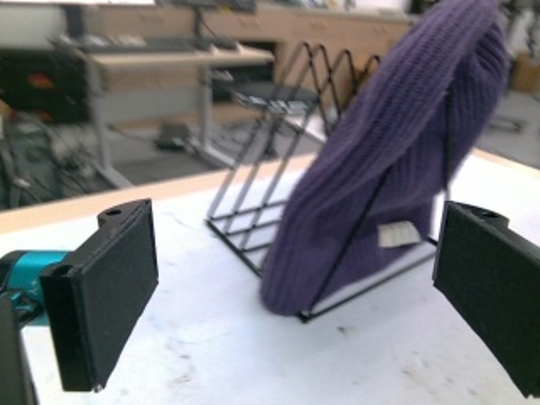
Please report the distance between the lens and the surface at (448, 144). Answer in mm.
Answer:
About 287 millimeters from the camera.
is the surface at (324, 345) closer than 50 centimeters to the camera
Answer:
yep
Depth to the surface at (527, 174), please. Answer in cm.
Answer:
Somewhere near 59 centimeters.
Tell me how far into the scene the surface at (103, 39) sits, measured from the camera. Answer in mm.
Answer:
Roughly 1508 millimeters from the viewpoint.
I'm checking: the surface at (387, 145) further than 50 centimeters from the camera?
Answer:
nope
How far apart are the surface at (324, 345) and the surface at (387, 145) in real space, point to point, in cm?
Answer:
They're about 14 centimeters apart.
